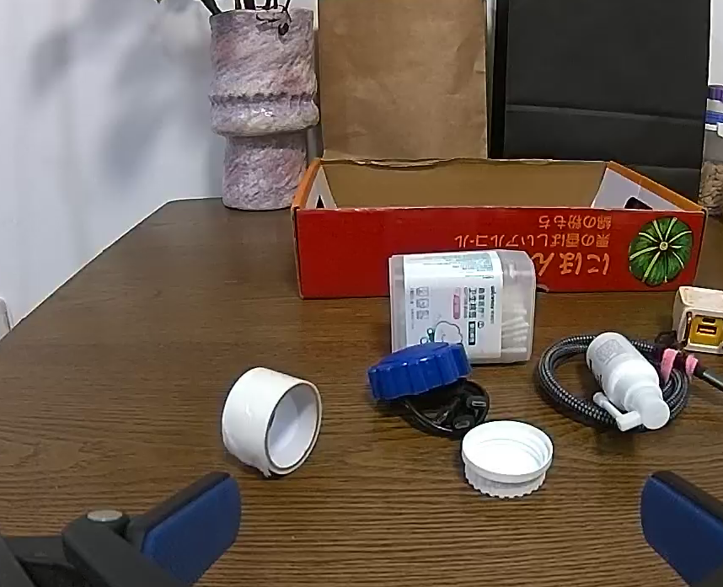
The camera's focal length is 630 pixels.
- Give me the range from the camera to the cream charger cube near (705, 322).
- 37.4 centimetres
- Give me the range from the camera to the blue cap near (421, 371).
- 31.1 centimetres
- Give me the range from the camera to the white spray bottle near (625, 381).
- 28.7 centimetres
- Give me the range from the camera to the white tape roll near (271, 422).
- 29.4 centimetres
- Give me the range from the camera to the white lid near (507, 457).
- 26.7 centimetres
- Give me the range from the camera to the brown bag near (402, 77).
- 74.0 centimetres
